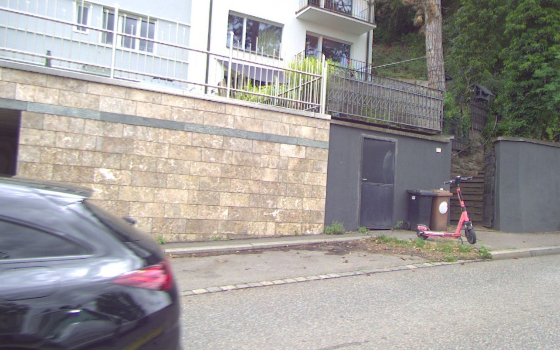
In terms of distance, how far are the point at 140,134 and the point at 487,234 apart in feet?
23.9

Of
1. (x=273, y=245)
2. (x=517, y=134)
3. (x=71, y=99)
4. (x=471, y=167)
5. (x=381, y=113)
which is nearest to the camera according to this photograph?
(x=71, y=99)

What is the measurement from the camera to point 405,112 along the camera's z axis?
10.5 m

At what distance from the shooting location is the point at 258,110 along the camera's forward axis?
8.38 m

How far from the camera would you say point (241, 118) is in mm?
8237

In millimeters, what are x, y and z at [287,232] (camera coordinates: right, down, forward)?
(159, 1122, 8655)

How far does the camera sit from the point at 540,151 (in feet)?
35.7

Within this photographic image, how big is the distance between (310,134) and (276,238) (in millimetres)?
2234

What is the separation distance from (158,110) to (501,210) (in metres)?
8.25

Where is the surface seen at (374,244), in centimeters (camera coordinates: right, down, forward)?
(176, 125, 808)

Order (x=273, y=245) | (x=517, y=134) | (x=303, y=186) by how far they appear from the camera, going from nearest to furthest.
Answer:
1. (x=273, y=245)
2. (x=303, y=186)
3. (x=517, y=134)

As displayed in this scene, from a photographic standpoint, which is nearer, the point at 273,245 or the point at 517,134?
the point at 273,245

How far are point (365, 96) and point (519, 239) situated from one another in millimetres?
4319

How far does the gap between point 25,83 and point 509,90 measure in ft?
39.6

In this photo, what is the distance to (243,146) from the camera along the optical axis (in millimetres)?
8241

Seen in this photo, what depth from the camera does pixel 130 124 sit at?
7315 millimetres

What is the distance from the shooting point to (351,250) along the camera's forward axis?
7443 mm

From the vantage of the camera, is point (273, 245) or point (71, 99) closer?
point (71, 99)

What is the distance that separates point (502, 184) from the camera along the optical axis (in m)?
10.5

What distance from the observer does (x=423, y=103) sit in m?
10.7

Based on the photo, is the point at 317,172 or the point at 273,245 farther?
the point at 317,172

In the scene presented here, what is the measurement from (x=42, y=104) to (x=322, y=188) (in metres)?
5.41

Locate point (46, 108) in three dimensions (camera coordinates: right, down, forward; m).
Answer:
(-3.70, -1.01, 6.70)
